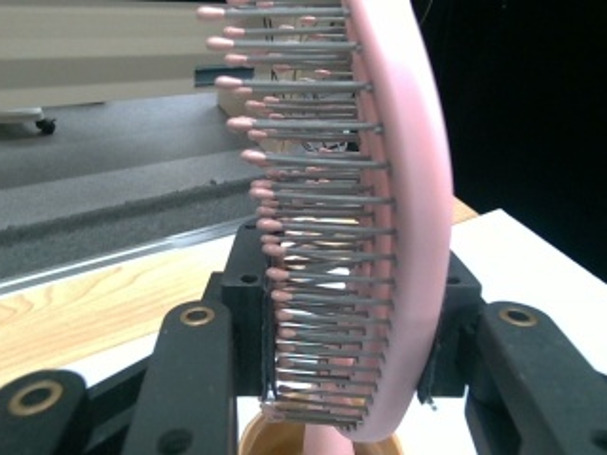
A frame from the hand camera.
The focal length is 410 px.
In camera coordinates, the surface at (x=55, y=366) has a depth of 11 inches.
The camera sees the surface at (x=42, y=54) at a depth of 41 inches.
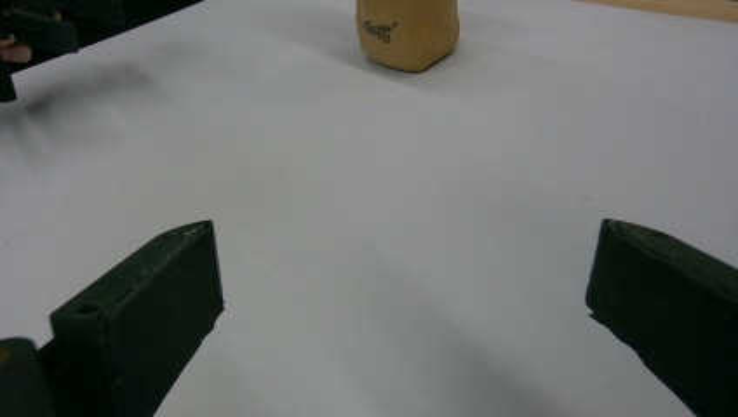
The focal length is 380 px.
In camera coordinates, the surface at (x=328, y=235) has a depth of 8 inches.
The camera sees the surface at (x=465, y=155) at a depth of 9 inches.
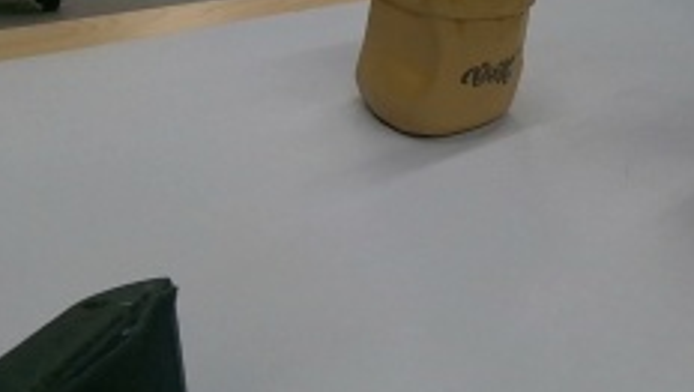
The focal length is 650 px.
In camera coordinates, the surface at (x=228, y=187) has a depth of 11 inches.
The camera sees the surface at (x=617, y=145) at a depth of 13 inches.
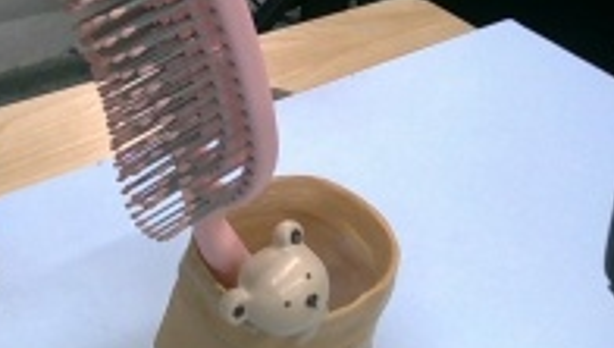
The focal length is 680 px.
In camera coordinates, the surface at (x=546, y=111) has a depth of 20 inches.
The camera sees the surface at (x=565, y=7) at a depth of 47 inches.
